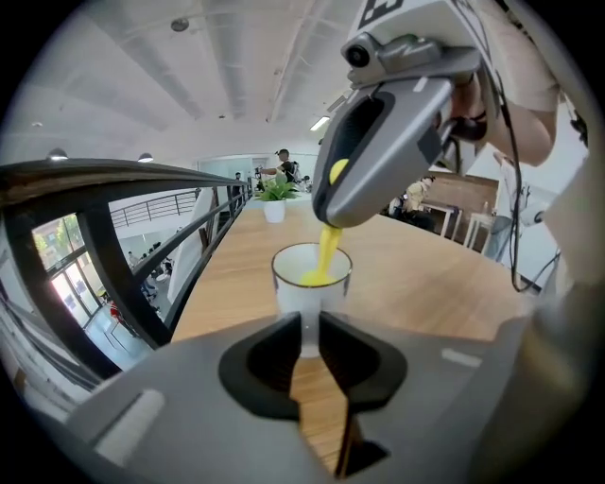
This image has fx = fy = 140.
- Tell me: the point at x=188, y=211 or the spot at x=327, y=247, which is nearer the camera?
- Looks like the spot at x=327, y=247.
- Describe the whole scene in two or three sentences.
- A gripper on the right is tipped over a white cup with a dark rim on a wooden table, and something yellow is falling into the cup. A second gripper with black tips is in the foreground, and a potted green plant stands farther along the table. A dark railing runs along the left, and people are visible in the background of a bright room with a white ceiling.
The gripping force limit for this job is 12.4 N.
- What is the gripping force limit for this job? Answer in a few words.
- 12.4 N
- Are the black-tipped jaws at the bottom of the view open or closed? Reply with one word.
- Open
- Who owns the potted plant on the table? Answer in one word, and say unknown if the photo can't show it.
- Unknown
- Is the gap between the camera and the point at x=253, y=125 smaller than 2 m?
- No
